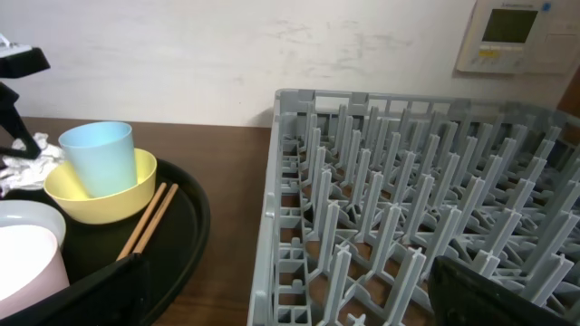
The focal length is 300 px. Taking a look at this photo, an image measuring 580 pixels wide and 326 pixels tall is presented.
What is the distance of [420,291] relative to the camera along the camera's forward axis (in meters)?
0.281

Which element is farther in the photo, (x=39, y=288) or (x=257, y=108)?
(x=257, y=108)

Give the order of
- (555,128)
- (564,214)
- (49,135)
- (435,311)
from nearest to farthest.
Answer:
(435,311), (564,214), (555,128), (49,135)

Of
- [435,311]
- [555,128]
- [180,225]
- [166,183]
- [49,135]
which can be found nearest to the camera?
[435,311]

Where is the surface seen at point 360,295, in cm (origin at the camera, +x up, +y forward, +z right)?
(-12.1, 26.6, 6.6)

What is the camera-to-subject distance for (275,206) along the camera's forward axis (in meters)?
0.234

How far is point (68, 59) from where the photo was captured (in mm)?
561

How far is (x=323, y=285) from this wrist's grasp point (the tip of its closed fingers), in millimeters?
202

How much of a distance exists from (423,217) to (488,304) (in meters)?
0.328

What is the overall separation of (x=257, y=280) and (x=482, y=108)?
54.6 centimetres

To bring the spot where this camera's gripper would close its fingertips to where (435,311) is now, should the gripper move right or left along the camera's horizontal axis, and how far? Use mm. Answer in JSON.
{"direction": "right", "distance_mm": 46}

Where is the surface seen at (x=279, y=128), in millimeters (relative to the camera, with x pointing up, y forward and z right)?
(42, 365, -10)

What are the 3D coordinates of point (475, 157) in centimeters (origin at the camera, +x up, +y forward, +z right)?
(0.8, 47.4, 30.5)

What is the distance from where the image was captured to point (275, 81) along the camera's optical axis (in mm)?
589

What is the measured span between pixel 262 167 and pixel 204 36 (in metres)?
0.271

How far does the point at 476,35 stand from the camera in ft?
1.769

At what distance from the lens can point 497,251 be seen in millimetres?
277

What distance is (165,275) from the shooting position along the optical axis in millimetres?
288

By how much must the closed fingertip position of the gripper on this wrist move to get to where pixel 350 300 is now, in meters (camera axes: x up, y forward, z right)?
(-0.092, 0.173, 0.058)

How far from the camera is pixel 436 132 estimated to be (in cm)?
51.7

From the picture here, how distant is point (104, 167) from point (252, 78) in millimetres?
330

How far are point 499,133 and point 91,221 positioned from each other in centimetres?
65.3

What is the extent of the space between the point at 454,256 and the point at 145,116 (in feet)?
1.989

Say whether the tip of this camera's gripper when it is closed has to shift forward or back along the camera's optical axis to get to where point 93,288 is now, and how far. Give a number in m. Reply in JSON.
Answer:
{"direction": "back", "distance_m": 0.025}

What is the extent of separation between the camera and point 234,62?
568mm

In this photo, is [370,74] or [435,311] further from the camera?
[370,74]

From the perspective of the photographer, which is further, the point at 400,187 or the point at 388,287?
the point at 400,187
